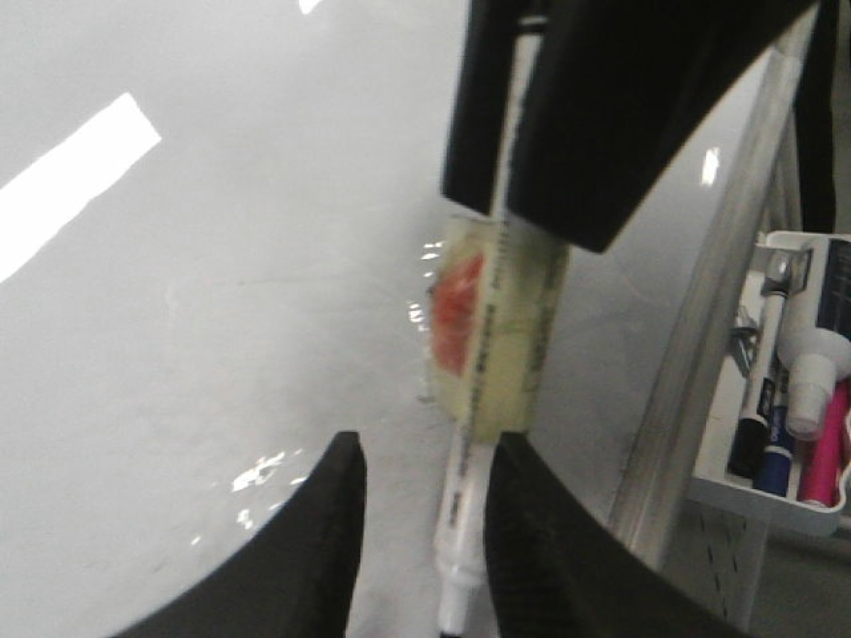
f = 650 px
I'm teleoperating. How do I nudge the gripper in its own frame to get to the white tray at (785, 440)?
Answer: 0.202 m right, then 0.134 m down, then 0.215 m forward
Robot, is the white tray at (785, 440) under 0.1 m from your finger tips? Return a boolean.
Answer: False
